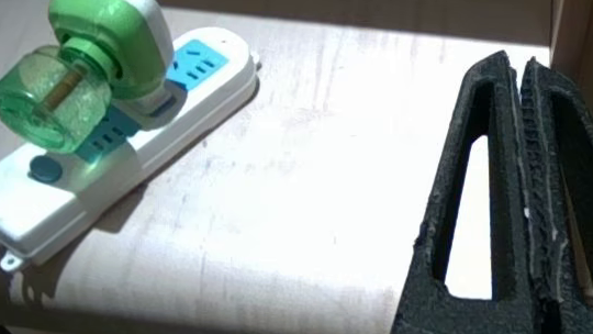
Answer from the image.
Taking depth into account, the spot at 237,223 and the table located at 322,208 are 5 centimetres apart.
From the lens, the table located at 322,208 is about 42 centimetres away.
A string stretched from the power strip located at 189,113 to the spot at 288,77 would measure 8 centimetres.
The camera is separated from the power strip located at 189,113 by 45 centimetres.
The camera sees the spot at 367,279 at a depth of 39 centimetres.
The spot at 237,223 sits 43 centimetres from the camera.
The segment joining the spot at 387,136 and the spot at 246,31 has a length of 15 centimetres.
